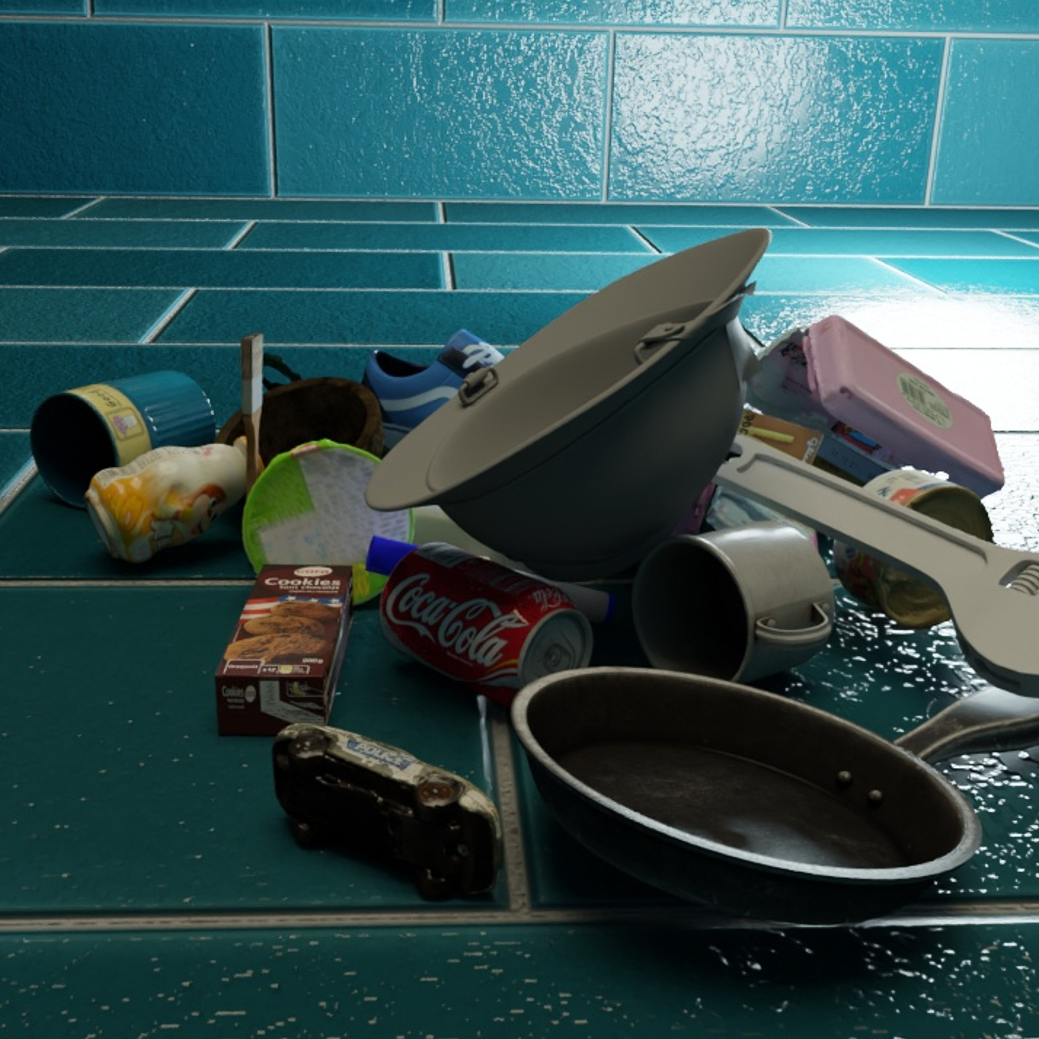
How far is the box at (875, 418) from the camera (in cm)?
94.6
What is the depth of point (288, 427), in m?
0.901
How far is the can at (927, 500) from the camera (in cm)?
77.1
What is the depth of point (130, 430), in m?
0.917
